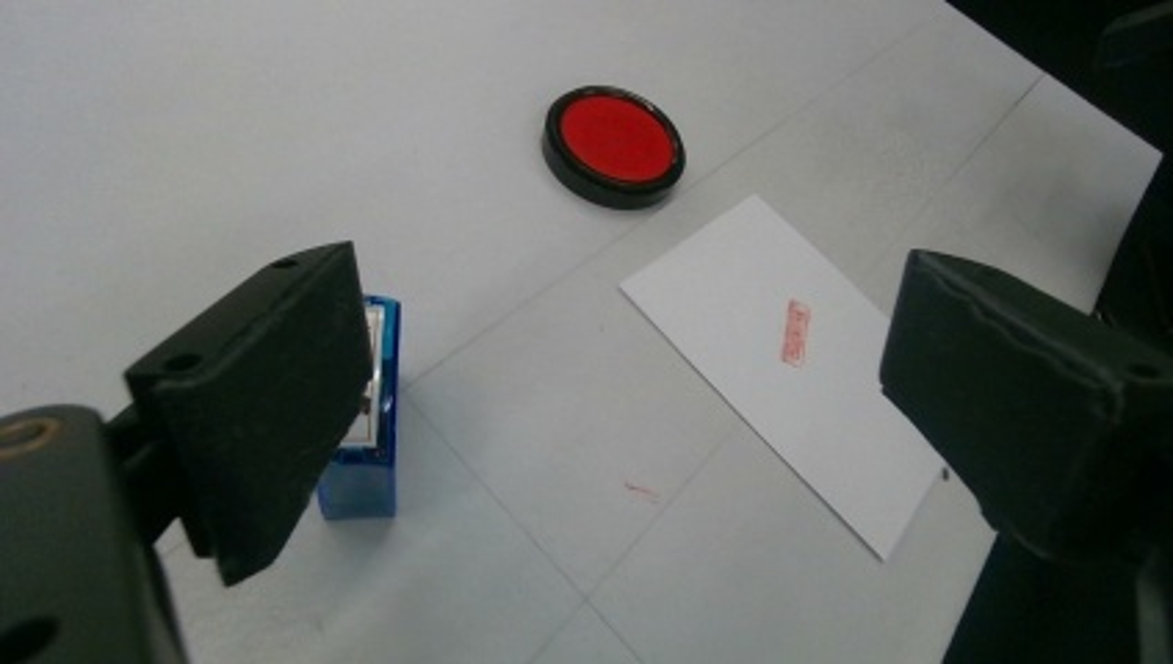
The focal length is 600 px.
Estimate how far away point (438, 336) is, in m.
0.22
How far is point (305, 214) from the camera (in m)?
0.23
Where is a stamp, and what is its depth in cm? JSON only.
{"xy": [366, 463], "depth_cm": 14.9}
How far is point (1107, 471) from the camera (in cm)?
6.2
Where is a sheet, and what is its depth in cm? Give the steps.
Pixel: (789, 374)
Edges: (689, 239), (929, 485)
Apparent size = sqrt((929 - 689)^2 + (485 - 239)^2) = 344 px
True size: about 14.7 cm
Depth = focal length * true size / apparent size = 600 * 14.7 / 344 = 25.6 cm
